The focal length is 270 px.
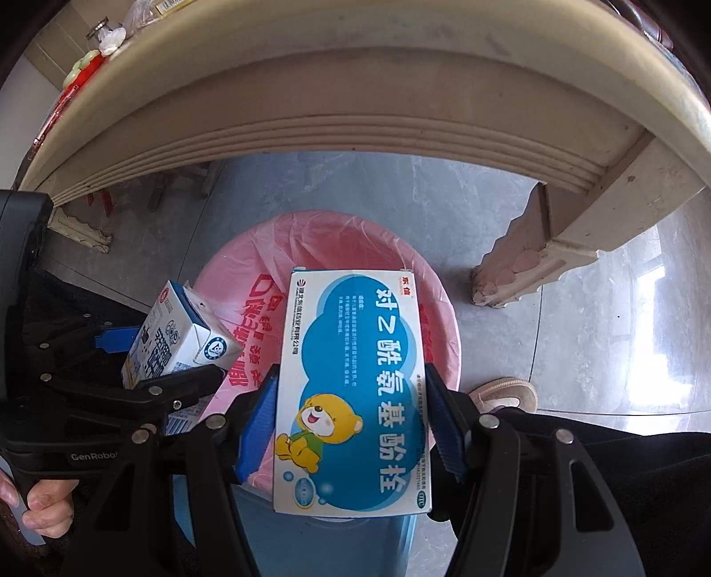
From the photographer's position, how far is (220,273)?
0.812 feet

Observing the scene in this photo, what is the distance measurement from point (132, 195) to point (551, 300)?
50.45 inches

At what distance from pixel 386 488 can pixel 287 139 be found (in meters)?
0.179

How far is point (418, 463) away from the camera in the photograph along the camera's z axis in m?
0.082

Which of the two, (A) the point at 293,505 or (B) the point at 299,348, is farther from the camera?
(B) the point at 299,348

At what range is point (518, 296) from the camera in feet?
1.140

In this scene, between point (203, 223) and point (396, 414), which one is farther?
point (203, 223)

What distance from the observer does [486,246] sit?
470 mm

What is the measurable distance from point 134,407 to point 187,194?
2.495 ft

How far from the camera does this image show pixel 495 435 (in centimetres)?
6.1

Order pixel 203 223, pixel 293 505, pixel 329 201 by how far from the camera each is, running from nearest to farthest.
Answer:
pixel 293 505 < pixel 329 201 < pixel 203 223

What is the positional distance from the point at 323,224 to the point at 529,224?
0.196m

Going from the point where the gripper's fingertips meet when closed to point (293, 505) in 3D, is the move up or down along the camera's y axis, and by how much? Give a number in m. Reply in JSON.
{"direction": "down", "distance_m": 0.036}

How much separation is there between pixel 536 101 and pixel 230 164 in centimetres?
74.3

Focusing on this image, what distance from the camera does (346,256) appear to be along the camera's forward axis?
27.0 cm

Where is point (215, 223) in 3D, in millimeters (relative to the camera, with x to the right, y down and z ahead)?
(-334, -187, 591)

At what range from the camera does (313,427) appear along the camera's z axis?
0.092m

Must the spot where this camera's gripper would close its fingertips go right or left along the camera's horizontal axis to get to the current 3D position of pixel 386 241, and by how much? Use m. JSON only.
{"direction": "right", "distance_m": 0.027}

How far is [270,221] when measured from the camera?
0.771 ft

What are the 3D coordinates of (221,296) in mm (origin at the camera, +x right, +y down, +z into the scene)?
(-136, -4, 263)

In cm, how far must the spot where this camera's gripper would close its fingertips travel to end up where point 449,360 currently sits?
9.3

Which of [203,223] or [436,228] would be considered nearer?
[436,228]

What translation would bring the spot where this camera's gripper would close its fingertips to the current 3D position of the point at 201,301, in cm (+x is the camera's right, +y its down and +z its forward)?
(-10.4, -3.6, 3.8)

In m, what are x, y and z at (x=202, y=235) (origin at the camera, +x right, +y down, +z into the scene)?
(-0.370, -0.160, 0.592)

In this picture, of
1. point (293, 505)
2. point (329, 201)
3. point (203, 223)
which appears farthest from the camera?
point (203, 223)

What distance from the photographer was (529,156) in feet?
0.354

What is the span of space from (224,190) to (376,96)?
2.125 feet
